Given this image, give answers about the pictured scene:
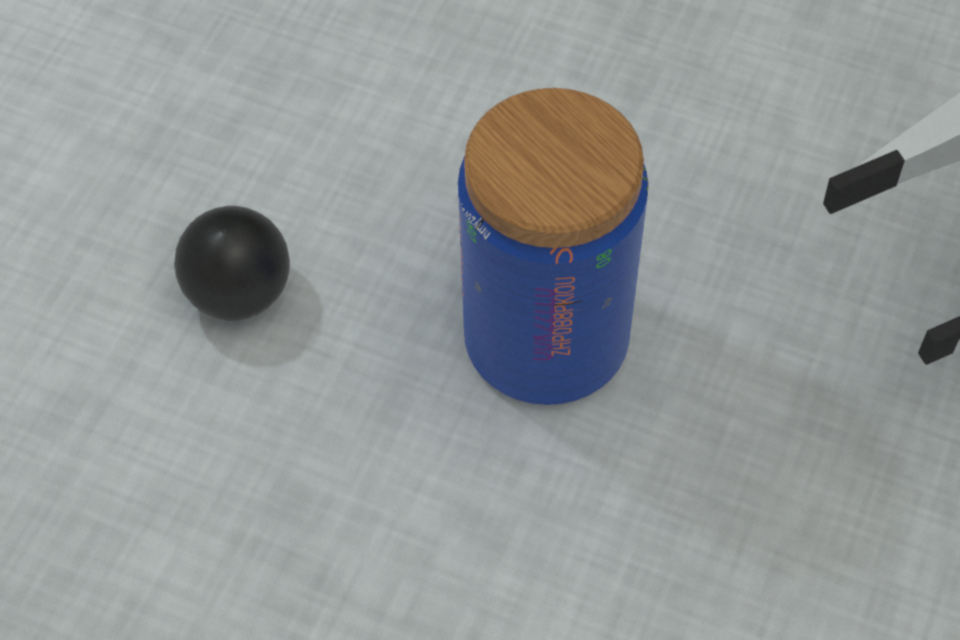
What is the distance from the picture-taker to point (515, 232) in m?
0.705

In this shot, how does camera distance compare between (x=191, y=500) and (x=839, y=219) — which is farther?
(x=839, y=219)

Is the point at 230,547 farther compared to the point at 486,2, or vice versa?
the point at 486,2

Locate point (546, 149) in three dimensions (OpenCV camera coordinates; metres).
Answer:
(0.028, -0.072, 0.717)

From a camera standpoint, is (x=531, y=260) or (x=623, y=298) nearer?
(x=531, y=260)

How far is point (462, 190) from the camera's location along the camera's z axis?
729mm

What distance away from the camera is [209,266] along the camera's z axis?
811mm

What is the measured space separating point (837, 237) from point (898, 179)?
186 millimetres

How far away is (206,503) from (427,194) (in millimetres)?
204

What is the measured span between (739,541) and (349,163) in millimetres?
290

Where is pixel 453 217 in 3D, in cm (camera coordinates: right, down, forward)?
(-1.4, -5.4, 88.5)

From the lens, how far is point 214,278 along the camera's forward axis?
0.812 meters

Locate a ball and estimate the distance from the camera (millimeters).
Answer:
(232, 263), 811 millimeters

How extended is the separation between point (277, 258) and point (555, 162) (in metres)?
0.174

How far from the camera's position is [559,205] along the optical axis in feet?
2.306

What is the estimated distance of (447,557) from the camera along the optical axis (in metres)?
0.788

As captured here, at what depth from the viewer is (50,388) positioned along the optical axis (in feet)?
2.744

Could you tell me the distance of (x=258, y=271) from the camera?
0.816m
